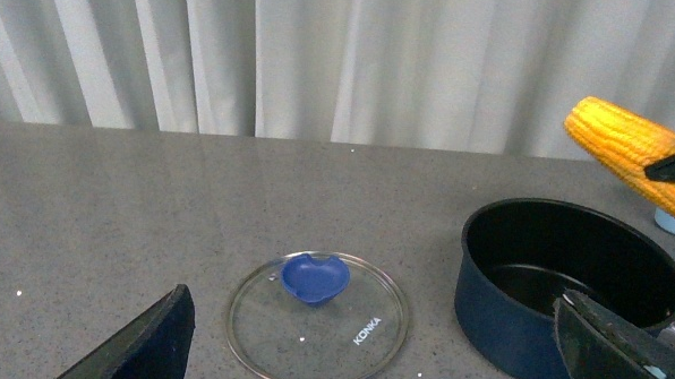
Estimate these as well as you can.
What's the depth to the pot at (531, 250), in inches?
18.3 inches.
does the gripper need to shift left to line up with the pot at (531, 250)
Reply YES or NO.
NO.
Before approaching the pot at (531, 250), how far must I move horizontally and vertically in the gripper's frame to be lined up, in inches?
Right 7.9 inches, then down 7.9 inches.
